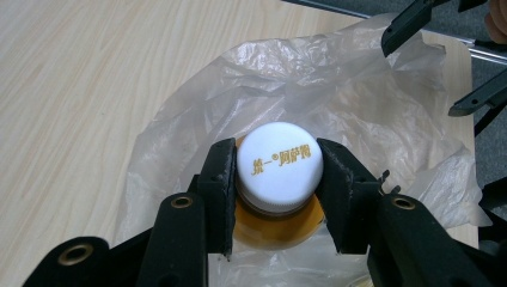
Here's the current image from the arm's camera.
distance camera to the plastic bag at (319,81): 24.1 cm.
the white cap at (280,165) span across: 3.0 cm.
